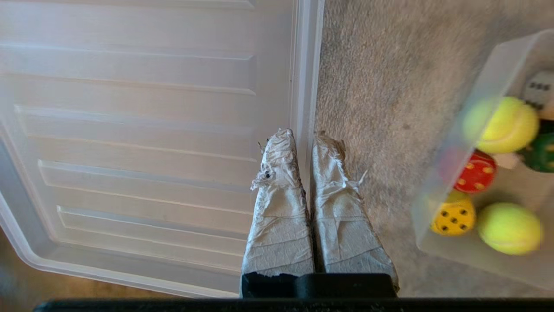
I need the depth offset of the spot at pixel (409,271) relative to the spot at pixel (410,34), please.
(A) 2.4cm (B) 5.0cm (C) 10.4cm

C

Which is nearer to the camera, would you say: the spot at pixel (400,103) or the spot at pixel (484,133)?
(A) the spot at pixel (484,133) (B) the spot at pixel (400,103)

A

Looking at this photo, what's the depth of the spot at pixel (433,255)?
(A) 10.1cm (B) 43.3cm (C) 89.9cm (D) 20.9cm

B

